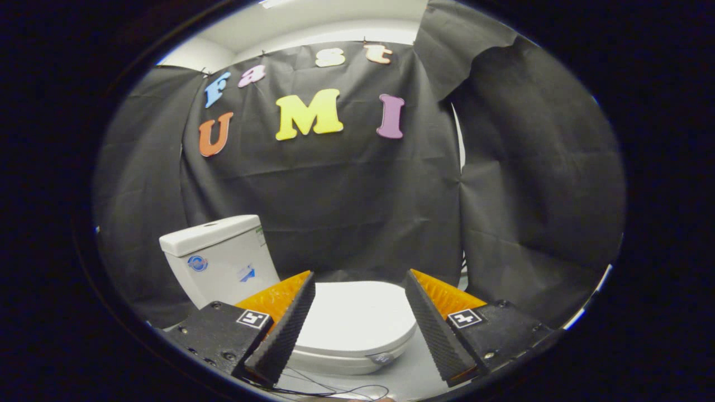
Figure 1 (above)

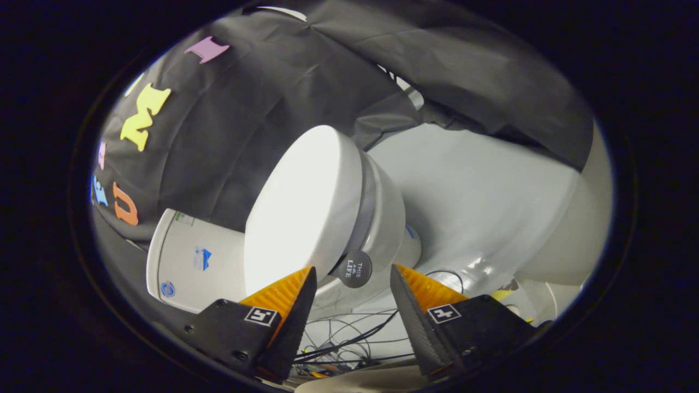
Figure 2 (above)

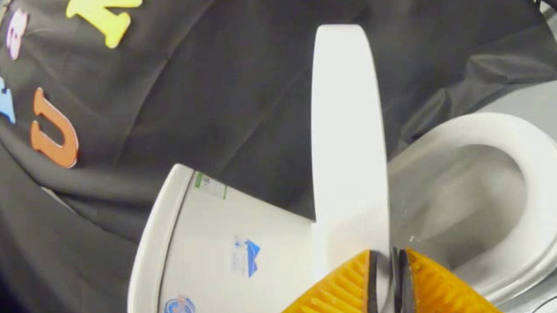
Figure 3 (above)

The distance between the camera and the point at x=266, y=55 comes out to 860 millimeters.
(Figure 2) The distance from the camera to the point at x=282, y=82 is 634 millimeters.
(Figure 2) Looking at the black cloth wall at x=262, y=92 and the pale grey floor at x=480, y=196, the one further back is the black cloth wall.
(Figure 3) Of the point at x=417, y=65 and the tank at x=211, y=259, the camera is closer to the tank at x=211, y=259.
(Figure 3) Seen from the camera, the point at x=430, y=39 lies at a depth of 807 millimeters.
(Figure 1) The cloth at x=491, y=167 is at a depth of 576 millimeters.
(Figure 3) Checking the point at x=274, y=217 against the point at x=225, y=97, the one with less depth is the point at x=274, y=217.
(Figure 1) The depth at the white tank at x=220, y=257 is 352 millimeters.
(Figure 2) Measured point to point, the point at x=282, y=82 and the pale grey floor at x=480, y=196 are 1051 millimeters apart.
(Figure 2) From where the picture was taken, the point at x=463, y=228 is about 490 millimeters away.
